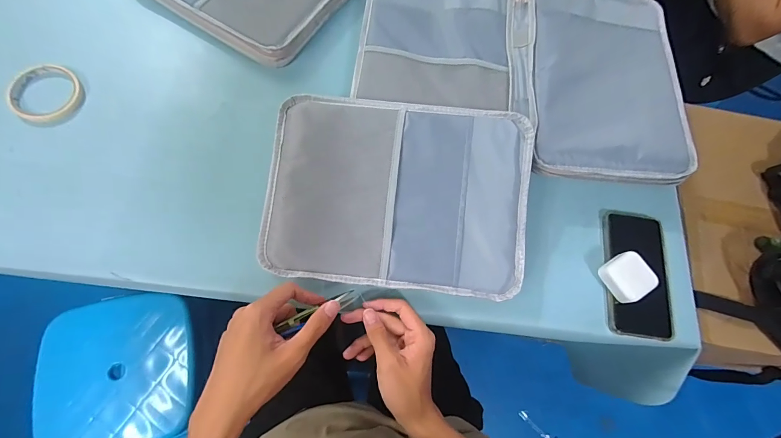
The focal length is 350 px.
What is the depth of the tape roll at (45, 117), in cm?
47.9
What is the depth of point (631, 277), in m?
0.438
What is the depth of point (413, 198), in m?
0.414
